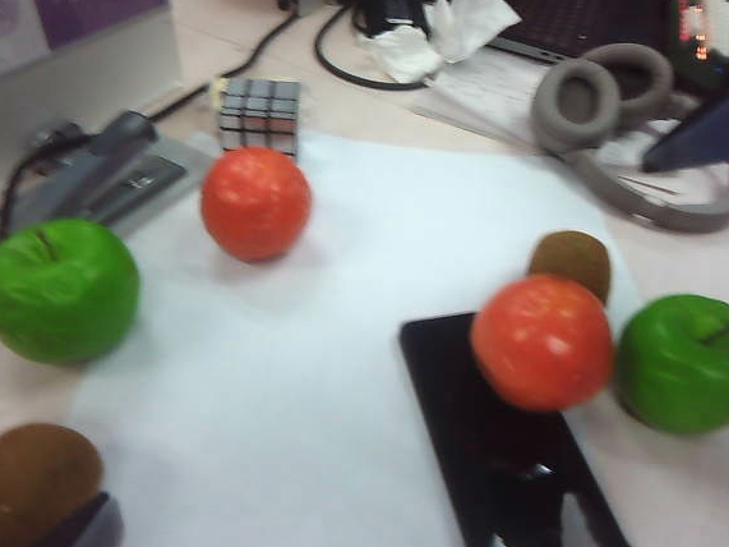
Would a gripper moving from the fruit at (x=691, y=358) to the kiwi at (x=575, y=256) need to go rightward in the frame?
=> no
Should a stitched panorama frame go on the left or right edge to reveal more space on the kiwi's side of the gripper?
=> right
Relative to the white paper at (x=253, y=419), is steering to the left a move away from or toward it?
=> toward
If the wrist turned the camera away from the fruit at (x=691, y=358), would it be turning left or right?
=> left
